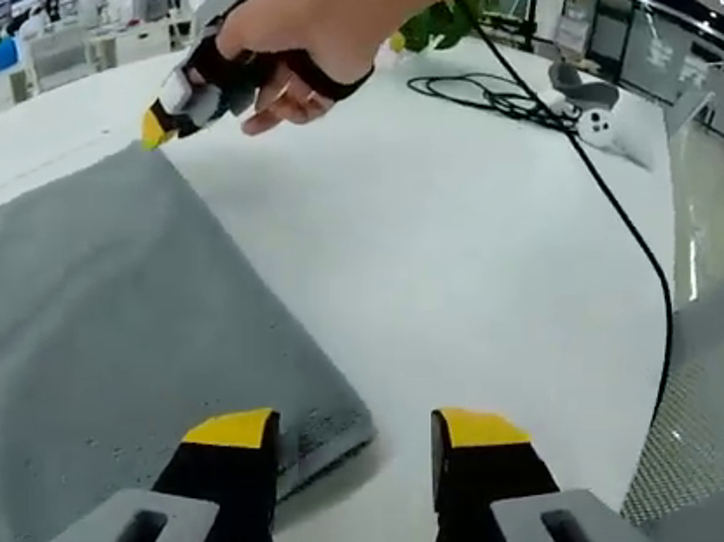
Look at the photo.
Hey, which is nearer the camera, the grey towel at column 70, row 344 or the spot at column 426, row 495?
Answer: The spot at column 426, row 495, it seems.
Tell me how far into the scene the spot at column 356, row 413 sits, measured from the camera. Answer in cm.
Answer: 14.0 centimetres.
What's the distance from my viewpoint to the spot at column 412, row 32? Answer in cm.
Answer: Estimated at 53.0 centimetres.
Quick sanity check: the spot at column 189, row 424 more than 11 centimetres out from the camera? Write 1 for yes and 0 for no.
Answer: 1
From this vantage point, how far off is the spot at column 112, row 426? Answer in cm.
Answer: Depth: 13.1 centimetres.
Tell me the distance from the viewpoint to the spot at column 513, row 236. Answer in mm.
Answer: 264 millimetres, roughly.
